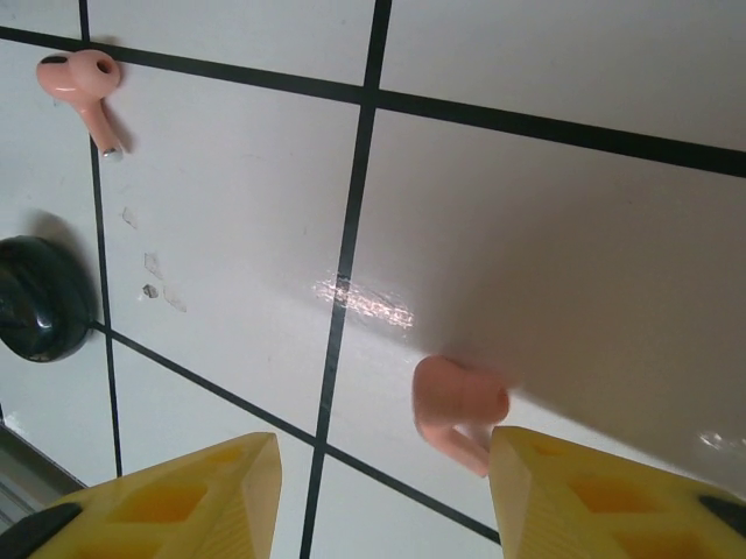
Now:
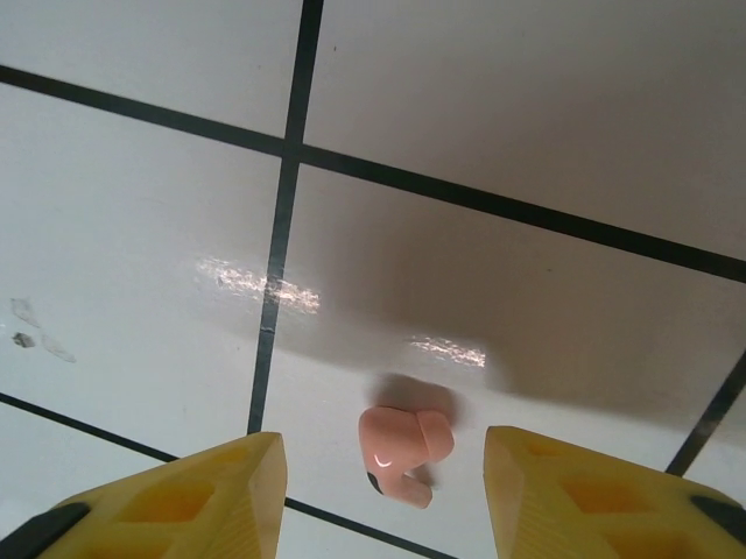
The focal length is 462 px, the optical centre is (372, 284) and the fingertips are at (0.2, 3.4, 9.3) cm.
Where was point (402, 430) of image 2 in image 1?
[454, 383]
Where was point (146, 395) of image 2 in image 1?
[239, 345]
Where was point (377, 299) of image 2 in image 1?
[442, 250]
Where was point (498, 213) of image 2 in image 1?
[569, 142]
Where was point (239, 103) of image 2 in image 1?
[325, 57]
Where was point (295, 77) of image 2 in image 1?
[373, 27]
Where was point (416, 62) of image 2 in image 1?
out of view
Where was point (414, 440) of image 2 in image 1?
[464, 395]
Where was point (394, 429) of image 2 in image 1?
[446, 381]
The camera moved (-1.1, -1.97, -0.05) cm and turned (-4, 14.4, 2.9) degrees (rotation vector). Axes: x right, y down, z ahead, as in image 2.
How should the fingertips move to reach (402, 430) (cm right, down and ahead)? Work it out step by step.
Same point in image 1: (454, 383)
Lens distortion: small
Corrected for the turn = (454, 383) rotated by (4, -14.4, -2.9) degrees = (341, 347)
Disparity in y = 347 - 430 = -83 px
Pixels from centre = 347 - 284 = 63 px
Depth = (focal length × move down - pixels from centre × move ahead) / disparity = (462 × (-1.97) - 63 × (-0.05)) / (-83) = (-910.14 - (-3.15)) / (-83) = -906.99 / (-83) = 10.9 cm
Right of the camera = (x - centre x) × depth / focal length = (402 - 372) × 10.9 / 462 = 0.7 cm
Down from the camera = (y - centre y) × depth / focal length = (430 - 284) × 10.9 / 462 = 3.4 cm
Offset = (right, down, depth) - fingertips = (0.7, 3.4, 10.9) - (0.2, 3.4, 9.3) = (0.5, 0.0, 1.6) cm
Between the fingers? maybe
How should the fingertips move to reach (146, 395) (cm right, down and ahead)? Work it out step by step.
Same point in image 1: (239, 345)
Lens distortion: small
Corrected for the turn = (239, 345) rotated by (4, -14.4, -2.9) degrees = (105, 328)
Disparity in y = 328 - 395 = -67 px
Pixels from centre = 328 - 284 = 44 px
Depth = (focal length × move down - pixels from centre × move ahead) / disparity = (462 × (-1.97) - 44 × (-0.05)) / (-67) = (-910.14 - (-2.2)) / (-67) = -907.94 / (-67) = 13.6 cm
Right of the camera = (x - centre x) × depth / focal length = (146 - 372) × 13.6 / 462 = -6.7 cm
Down from the camera = (y - centre y) × depth / focal length = (395 - 284) × 13.6 / 462 = 3.3 cm
Offset = (right, down, depth) - fingertips = (-6.7, 3.3, 13.6) - (0.2, 3.4, 9.3) = (-6.9, -0.1, 4.3) cm
Between the fingers? no
